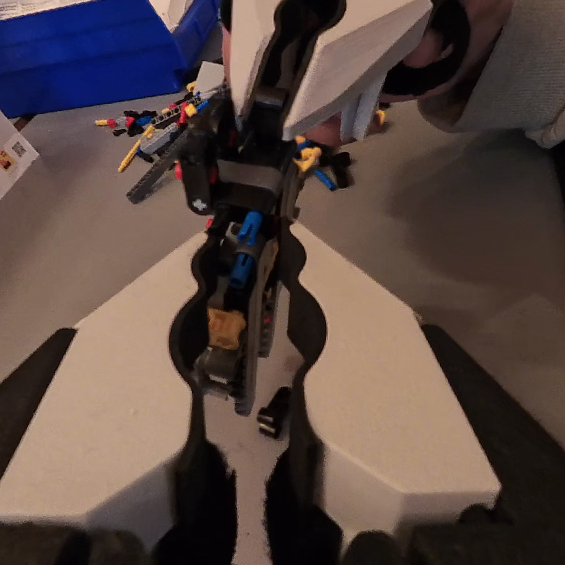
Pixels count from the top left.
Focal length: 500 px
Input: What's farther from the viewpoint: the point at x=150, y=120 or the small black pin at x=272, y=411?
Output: the point at x=150, y=120
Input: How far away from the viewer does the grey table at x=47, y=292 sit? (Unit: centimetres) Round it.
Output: around 33 cm
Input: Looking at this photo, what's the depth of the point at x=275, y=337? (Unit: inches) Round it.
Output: around 11 in
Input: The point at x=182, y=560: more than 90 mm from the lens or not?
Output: yes
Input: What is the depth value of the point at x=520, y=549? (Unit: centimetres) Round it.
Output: around 6 cm
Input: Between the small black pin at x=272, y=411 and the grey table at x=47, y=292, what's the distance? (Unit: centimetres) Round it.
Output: around 19 cm
